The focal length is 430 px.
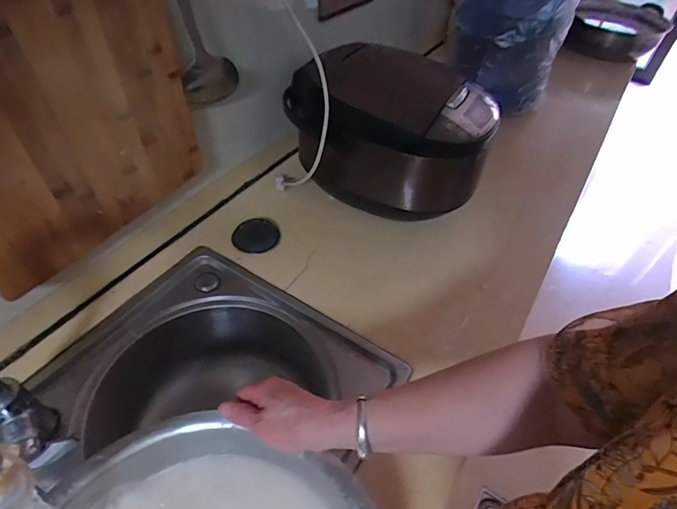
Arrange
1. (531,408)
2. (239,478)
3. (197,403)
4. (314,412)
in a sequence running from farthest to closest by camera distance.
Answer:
(197,403) > (239,478) > (314,412) > (531,408)

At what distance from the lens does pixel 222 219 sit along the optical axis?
2.659 ft

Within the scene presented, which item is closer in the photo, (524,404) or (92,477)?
(524,404)

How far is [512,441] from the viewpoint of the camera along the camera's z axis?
37.4 cm

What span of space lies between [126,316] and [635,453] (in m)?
0.663

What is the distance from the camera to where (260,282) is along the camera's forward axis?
28.14 inches

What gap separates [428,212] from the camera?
0.762m

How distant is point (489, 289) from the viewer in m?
0.734

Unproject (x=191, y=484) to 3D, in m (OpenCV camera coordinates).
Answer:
(-0.151, 0.236, 0.445)

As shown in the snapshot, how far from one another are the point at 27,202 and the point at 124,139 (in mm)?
137

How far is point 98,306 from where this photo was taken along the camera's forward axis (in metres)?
0.662

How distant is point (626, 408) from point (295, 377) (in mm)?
581

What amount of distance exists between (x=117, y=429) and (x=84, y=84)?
19.36 inches

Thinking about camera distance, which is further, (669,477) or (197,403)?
(197,403)

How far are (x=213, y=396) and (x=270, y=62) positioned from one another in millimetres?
601

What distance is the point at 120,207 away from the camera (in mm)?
593

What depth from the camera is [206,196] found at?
2.560 ft

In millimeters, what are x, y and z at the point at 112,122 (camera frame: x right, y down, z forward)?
(-280, -163, 535)

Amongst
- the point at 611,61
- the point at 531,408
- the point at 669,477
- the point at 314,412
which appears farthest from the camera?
the point at 611,61

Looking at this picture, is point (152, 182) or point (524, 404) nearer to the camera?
point (524, 404)

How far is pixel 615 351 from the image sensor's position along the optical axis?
28.2 cm

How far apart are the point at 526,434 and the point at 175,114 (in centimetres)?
57.7

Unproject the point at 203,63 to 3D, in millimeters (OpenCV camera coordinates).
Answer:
(-189, -267, 605)
